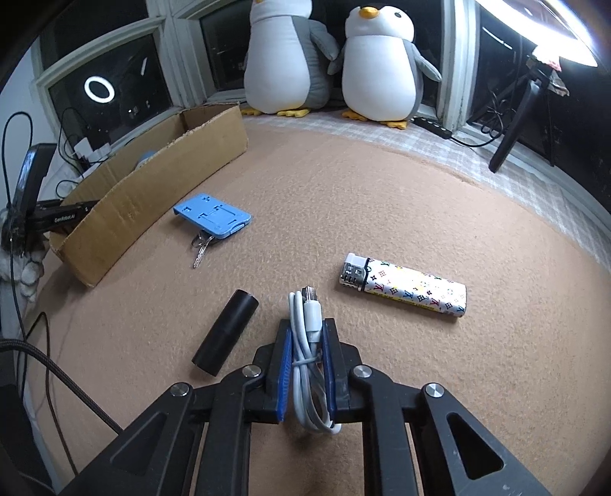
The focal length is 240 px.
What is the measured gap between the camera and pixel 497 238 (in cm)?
15.8

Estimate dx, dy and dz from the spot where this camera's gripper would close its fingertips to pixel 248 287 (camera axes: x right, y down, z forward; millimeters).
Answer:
(-40, -22, 25)

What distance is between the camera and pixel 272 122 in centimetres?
34.3

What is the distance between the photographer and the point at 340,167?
9.03 inches

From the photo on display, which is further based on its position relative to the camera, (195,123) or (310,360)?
(195,123)

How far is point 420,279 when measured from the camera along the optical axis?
0.434ft

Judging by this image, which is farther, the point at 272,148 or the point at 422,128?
the point at 422,128

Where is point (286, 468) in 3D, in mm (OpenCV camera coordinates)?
(-11, 103, 87)

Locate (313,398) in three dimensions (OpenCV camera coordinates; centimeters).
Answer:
(0.3, 6.5, 10.3)

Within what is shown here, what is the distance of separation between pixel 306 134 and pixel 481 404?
1.136 feet

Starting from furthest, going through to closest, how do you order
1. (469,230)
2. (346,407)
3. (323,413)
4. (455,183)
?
(455,183), (469,230), (323,413), (346,407)

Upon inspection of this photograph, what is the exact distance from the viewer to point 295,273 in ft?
0.52

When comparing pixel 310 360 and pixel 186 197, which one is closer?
pixel 310 360

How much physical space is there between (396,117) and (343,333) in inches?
12.74

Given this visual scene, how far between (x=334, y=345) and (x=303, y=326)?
2.3 cm

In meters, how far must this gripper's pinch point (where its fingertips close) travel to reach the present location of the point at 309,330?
0.02

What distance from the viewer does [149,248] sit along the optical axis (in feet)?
0.62

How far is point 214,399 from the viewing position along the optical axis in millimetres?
62

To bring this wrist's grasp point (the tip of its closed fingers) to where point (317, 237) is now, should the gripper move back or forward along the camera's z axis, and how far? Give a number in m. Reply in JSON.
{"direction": "forward", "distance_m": 0.045}

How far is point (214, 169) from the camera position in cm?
24.5

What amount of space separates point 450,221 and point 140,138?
1.384ft

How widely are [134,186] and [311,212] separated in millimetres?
168

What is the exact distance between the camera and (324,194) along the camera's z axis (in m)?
0.20

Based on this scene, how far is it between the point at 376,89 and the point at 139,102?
69.2cm

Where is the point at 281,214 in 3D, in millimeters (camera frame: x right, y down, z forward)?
(-21, -43, 194)

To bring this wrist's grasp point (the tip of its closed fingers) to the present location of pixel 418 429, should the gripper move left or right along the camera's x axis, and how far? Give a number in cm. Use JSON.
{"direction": "right", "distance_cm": 3.6}

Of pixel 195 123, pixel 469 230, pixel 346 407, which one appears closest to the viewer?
pixel 346 407
